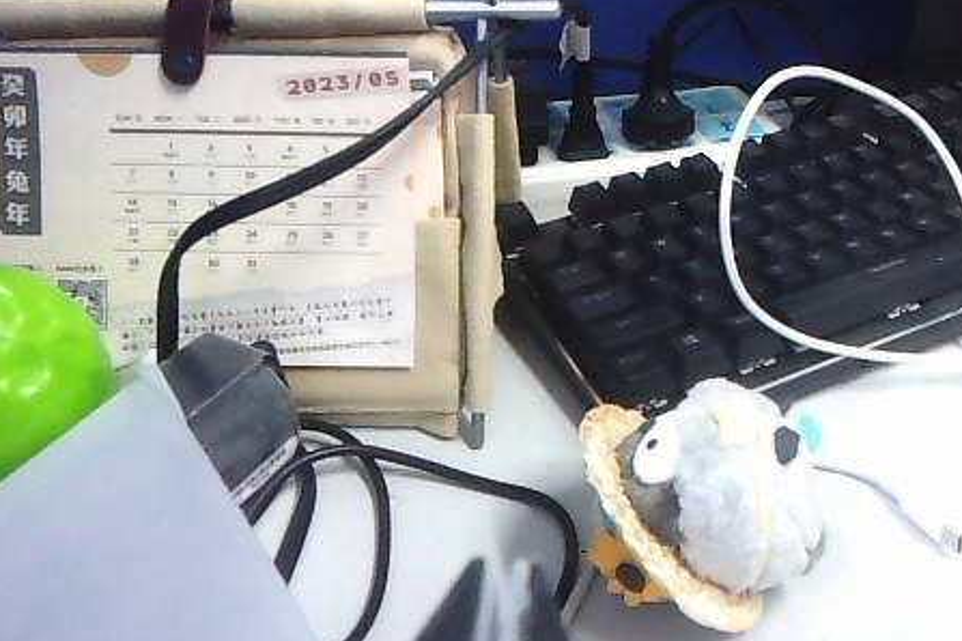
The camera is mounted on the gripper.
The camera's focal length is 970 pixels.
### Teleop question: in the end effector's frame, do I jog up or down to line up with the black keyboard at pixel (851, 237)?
Move down.

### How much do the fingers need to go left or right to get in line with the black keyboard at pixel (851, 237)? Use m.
0.113 metres right, more or less.

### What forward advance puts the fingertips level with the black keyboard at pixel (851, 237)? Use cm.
About 28.8 centimetres.

